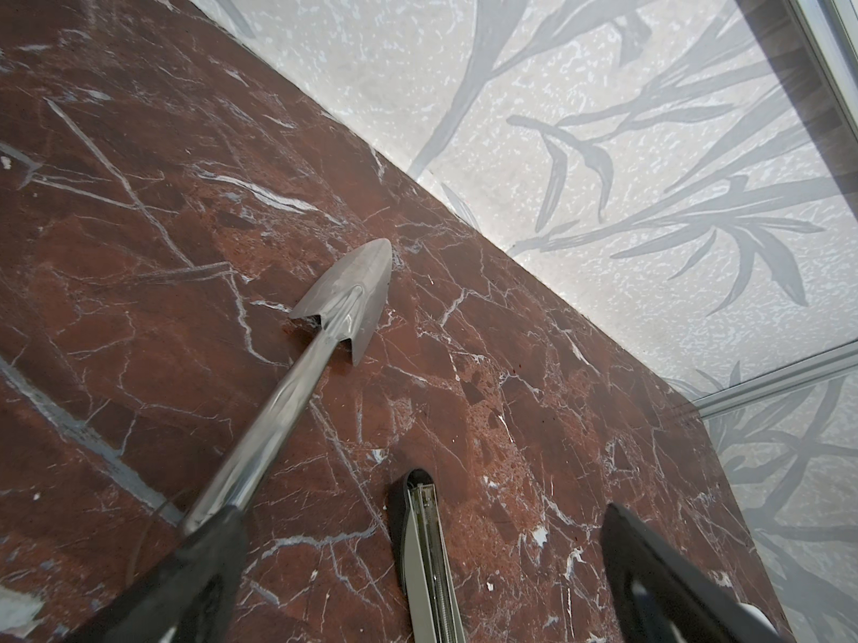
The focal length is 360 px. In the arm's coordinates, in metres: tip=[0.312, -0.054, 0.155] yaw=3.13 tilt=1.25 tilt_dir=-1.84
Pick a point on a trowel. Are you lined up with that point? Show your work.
Trowel: at (349, 290)
Spot straight below the gripper: (244, 586)
Error right in the picture ~ 0.018 m
Error up in the picture ~ 0.181 m
Picture right, in the arm's axes = (cos(yaw), sin(yaw)) = (cos(3.13), sin(3.13)) = (-1.000, 0.012)
Picture up, in the arm's axes = (-sin(yaw), cos(yaw)) = (-0.012, -1.000)
Move = error right * picture right + error up * picture up = 0.018 * (-1.000, 0.012) + 0.181 * (-0.012, -1.000) = (-0.020, -0.181) m
New position = tip + move = (0.312, -0.054) + (-0.020, -0.181) = (0.292, -0.235) m
Distance to move = sqrt((-0.020)**2 + (-0.181)**2) = 0.182 m
Lined up (within 0.02 m)? 0.182 >= 0.02, so no
